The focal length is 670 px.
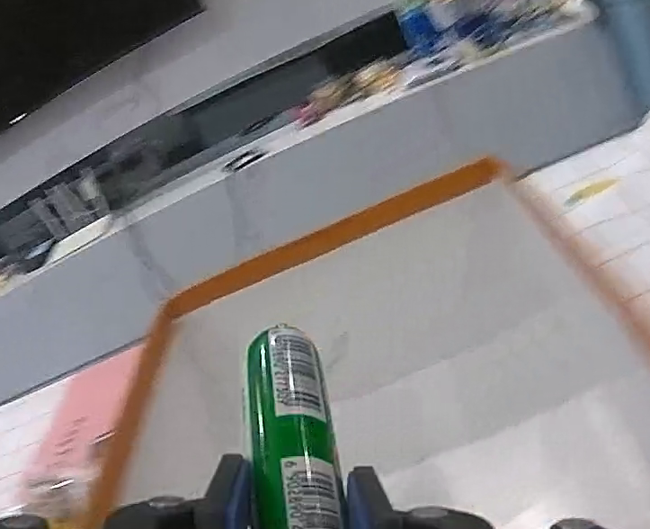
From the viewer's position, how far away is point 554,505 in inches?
11.27

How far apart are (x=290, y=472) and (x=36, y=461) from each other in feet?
1.70

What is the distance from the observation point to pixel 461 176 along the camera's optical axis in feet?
1.17

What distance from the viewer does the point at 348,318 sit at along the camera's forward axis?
1.308ft

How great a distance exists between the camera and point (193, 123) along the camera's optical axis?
6.019 ft

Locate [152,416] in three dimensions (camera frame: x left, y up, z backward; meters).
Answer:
(0.084, -0.074, -0.318)

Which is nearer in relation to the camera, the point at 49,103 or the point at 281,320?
the point at 281,320

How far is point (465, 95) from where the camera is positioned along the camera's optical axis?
1.52 m

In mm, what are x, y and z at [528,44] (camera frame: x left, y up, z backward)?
(-468, 512, -1458)

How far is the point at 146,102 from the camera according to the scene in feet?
5.88

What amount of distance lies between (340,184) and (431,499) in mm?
1329

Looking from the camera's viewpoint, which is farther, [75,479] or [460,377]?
[75,479]

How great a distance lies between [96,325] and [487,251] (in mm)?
1593

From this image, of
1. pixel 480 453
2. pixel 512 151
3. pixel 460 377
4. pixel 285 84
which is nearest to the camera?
pixel 480 453

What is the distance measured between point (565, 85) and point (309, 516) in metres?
1.56

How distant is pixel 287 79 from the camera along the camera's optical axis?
178.4cm

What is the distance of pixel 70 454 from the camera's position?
537 millimetres

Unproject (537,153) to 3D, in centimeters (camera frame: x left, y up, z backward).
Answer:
(-51.2, 27.3, -157.1)

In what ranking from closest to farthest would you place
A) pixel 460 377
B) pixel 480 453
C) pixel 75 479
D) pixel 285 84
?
pixel 480 453 < pixel 460 377 < pixel 75 479 < pixel 285 84

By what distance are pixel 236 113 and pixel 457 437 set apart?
158.6cm

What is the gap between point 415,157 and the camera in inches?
62.46

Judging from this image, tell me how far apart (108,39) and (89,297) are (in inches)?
27.18

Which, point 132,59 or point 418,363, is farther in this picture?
point 132,59
